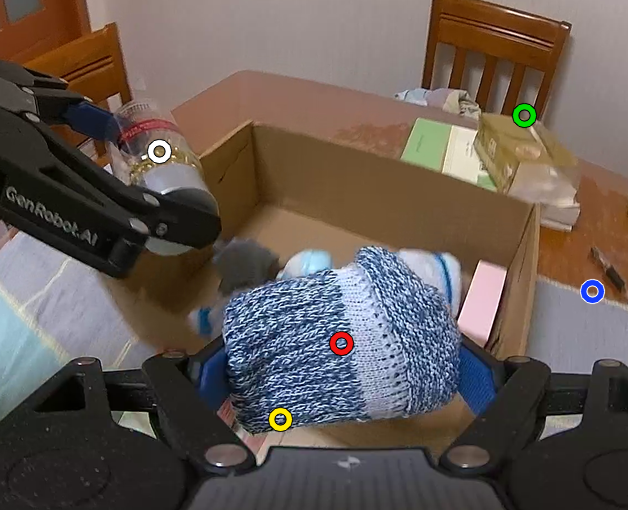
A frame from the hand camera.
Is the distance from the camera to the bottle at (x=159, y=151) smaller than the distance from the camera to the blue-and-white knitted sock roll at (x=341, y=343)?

nope

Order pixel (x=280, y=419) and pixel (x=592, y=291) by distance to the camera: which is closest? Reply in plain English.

Going with pixel (x=280, y=419).

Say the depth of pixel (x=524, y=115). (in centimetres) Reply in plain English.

It's 100 cm away.

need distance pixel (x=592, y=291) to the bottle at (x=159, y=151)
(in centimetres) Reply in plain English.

Around 43 cm.

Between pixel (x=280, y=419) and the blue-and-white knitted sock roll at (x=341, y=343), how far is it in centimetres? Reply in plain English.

The distance is about 3 cm.

